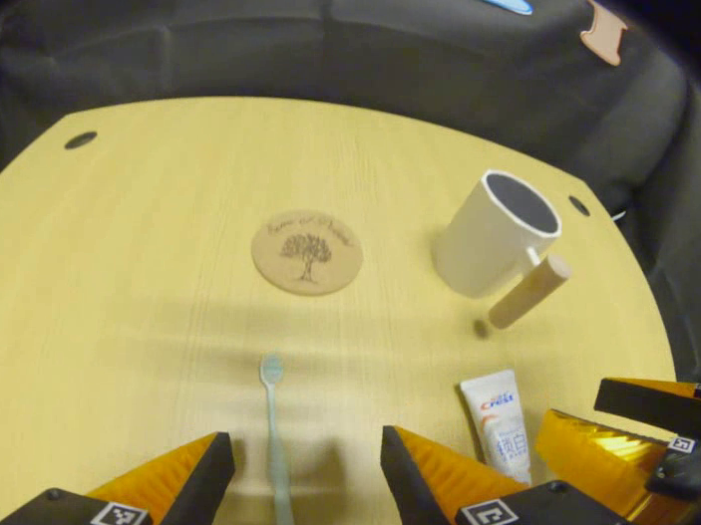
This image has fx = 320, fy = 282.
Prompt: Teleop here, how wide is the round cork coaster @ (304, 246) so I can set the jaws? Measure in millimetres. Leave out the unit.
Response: 95

